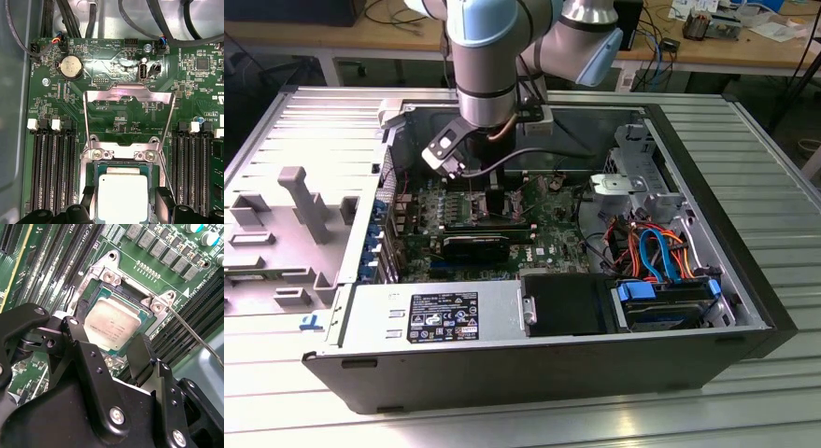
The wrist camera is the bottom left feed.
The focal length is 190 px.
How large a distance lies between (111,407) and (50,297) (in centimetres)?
11.0

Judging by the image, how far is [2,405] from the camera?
60 millimetres

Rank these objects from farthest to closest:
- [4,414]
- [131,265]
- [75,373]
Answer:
1. [131,265]
2. [75,373]
3. [4,414]

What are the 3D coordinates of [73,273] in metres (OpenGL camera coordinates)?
(-0.029, 0.048, -0.138)

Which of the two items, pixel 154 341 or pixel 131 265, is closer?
pixel 131 265

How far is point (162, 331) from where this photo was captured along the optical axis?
171mm

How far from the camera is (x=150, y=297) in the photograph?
5.79 inches

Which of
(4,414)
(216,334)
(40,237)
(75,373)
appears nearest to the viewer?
(4,414)

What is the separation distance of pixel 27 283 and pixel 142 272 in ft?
0.29

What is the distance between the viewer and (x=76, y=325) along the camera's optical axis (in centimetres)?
11.0

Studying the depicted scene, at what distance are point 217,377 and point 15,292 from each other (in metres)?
0.17

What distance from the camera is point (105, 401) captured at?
0.07 meters

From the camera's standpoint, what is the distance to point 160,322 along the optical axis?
16.7cm

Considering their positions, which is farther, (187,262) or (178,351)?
(178,351)

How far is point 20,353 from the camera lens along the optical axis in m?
0.10

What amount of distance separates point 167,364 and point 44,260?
14.6 cm

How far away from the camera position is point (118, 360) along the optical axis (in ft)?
0.60

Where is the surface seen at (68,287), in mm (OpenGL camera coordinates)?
(-34, 38, -143)

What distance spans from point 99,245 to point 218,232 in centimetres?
8.2

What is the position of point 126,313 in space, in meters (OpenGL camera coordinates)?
(0.011, 0.018, -0.151)

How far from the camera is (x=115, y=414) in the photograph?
2.54 inches

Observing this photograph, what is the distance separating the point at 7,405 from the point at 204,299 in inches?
6.03

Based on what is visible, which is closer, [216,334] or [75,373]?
[75,373]
